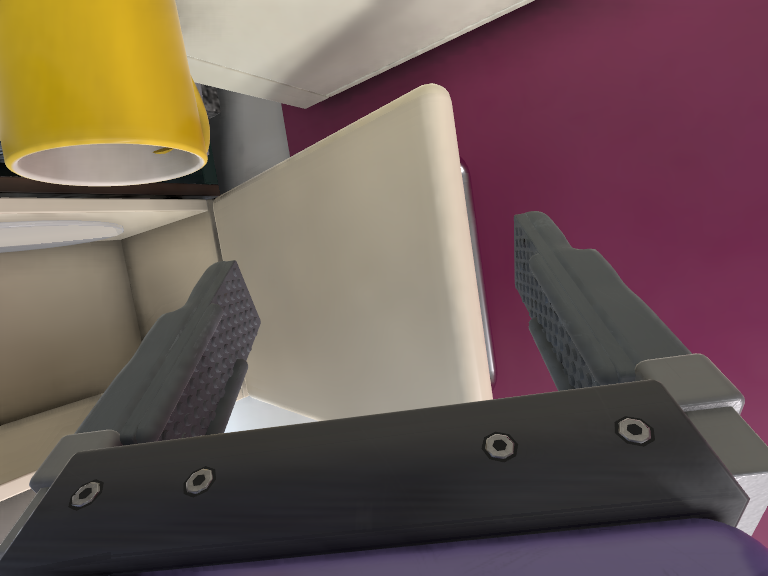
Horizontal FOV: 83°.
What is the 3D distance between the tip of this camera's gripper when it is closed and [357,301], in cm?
17.0

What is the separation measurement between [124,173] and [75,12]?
0.09m

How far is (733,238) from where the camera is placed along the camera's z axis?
0.875 ft

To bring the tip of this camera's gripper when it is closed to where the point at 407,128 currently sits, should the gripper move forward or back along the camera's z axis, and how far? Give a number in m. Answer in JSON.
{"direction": "forward", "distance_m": 0.104}

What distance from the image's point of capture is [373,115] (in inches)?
11.00

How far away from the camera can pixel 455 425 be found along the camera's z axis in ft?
0.21

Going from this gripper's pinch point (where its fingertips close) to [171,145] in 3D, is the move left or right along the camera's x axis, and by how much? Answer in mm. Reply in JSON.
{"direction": "left", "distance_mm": 88}

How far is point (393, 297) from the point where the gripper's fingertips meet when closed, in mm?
139

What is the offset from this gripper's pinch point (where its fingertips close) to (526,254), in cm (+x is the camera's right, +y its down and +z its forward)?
(4.5, -0.4, -2.3)

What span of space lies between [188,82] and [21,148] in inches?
2.87

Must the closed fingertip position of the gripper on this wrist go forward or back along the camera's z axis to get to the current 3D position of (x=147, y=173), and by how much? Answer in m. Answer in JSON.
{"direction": "forward", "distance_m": 0.083}

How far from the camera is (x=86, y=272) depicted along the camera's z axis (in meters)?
0.62

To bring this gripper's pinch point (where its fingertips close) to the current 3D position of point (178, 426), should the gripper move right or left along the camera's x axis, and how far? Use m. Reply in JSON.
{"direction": "left", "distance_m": 0.046}

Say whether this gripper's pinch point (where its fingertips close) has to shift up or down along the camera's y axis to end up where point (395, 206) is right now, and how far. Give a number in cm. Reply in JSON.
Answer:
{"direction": "up", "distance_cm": 4.6}

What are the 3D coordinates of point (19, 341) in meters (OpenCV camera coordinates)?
(-0.469, 0.069, 0.555)

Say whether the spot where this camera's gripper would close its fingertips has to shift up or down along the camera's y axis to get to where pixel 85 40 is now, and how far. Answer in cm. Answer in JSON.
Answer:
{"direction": "up", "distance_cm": 8.8}

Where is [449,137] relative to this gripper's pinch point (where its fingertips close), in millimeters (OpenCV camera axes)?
(40, -81, 96)

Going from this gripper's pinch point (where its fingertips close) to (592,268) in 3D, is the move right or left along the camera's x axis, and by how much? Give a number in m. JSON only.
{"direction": "right", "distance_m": 0.054}

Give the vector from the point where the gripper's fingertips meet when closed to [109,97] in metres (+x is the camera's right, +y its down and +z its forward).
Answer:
(-0.104, -0.068, 0.013)

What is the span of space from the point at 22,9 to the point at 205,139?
107 millimetres
